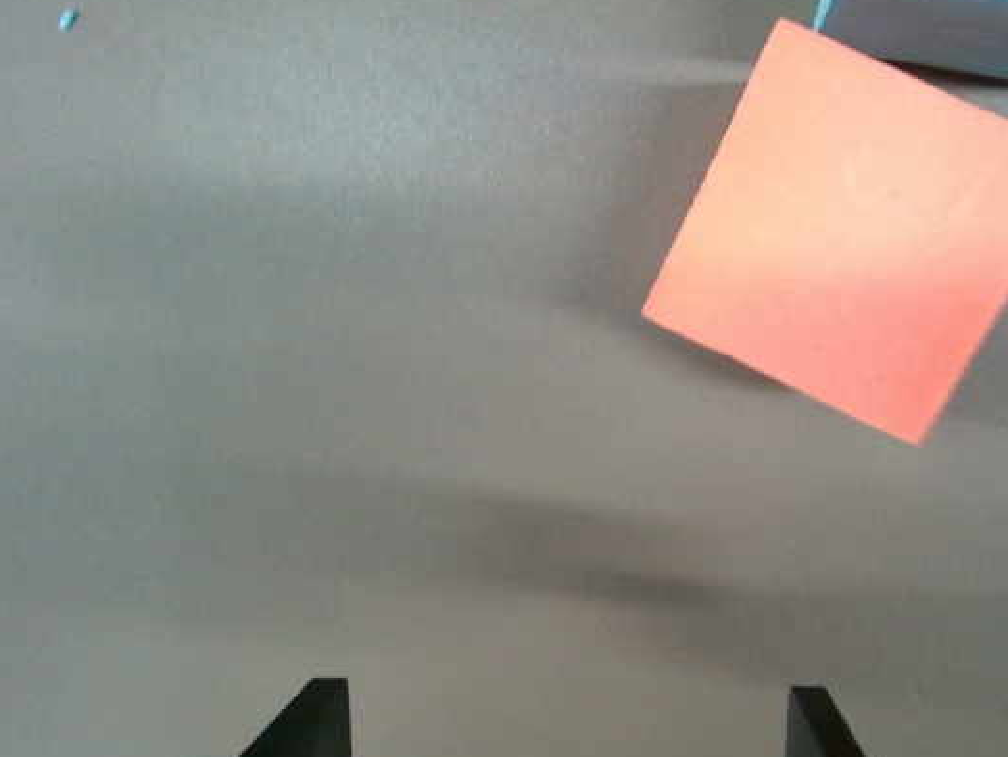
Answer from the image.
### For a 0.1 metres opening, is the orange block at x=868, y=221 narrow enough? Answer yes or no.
Yes.

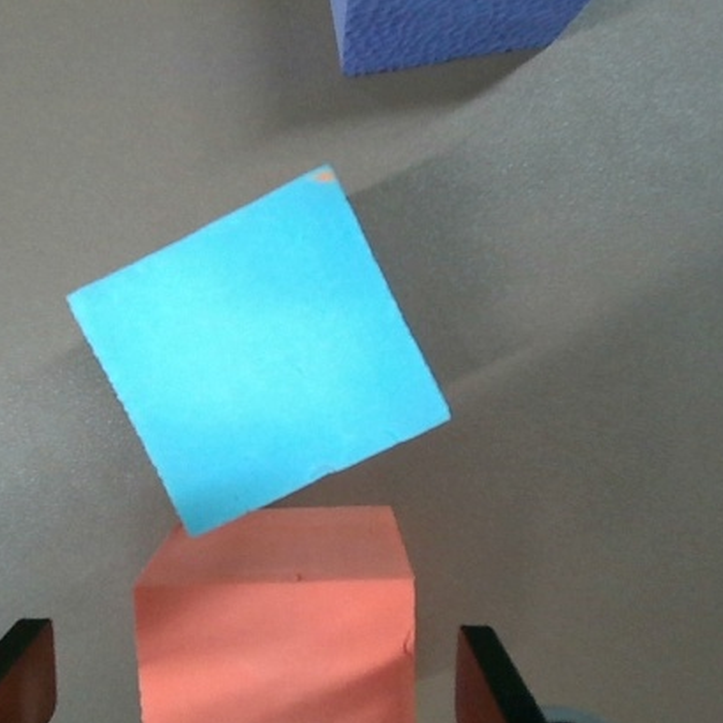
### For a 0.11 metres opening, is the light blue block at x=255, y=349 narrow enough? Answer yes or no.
Yes.

